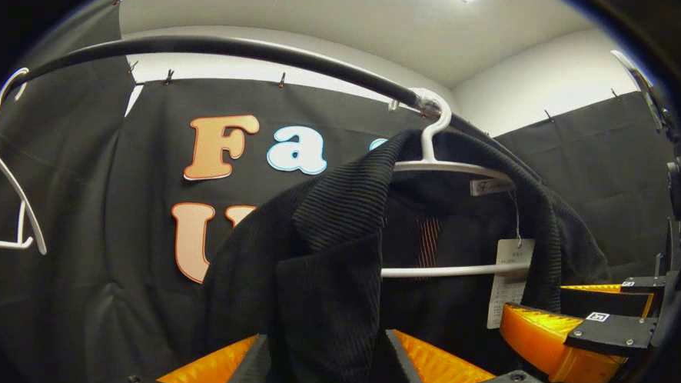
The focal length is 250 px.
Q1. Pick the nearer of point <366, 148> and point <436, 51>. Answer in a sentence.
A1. The closer one is point <366, 148>.

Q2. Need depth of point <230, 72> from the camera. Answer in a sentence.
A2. I'd say 104.6 cm.

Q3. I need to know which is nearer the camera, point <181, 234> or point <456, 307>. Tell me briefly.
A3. Point <456, 307>, by the look of it.

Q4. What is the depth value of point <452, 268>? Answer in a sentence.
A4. I'd say 16.4 cm.

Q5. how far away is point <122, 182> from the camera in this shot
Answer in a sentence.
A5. It's roughly 65.5 cm from the lens.

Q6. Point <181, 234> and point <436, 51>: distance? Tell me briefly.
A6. Around 269.7 cm, point to point.

